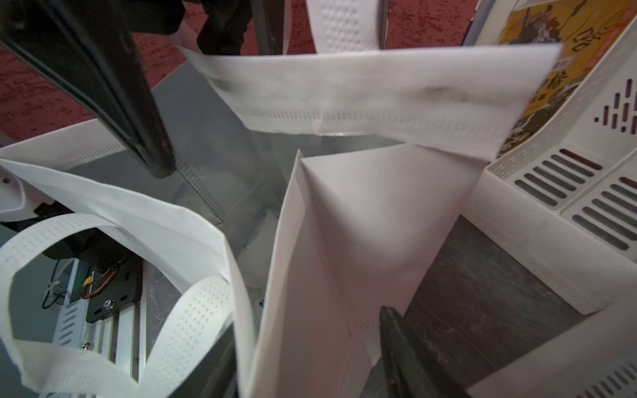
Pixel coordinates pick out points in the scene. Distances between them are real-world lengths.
<question>Length of the straight line joining the spot at (281, 130) and the spot at (543, 198)?</question>
<answer>43.7 cm.</answer>
<question>Please compare the spot at (500, 317) and the spot at (464, 111) and say which is nearer to the camera.</question>
<answer>The spot at (464, 111).</answer>
<question>Farther one, the spot at (147, 15) or the spot at (562, 167)?</question>
<answer>The spot at (562, 167).</answer>
<question>For this image, is the camera closer to the spot at (281, 130) or not, when compared with the spot at (543, 198)? Reply YES or NO.</question>
<answer>YES.</answer>
<question>Compute the depth of the spot at (343, 134) in camera coordinates.</question>
<answer>9.8 cm.</answer>
<question>distance between the spot at (500, 317) and the spot at (464, 111)?</question>
<answer>30.7 cm.</answer>
